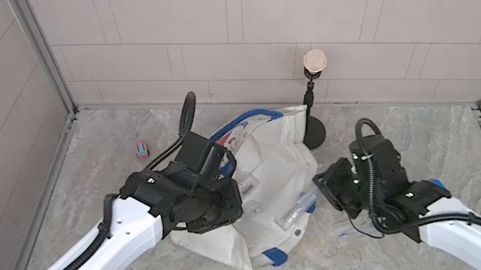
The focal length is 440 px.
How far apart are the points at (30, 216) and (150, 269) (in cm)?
35.5
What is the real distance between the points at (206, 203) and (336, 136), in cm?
58.8
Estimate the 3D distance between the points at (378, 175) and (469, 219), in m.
0.143
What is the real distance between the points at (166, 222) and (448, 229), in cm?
35.8
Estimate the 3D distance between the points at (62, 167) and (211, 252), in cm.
46.7
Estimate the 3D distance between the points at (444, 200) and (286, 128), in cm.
39.7
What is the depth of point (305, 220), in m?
0.899
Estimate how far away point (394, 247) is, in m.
0.957
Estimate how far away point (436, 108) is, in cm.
122.8
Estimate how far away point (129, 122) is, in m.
1.186
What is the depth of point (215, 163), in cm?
63.6
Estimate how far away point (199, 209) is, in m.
0.646
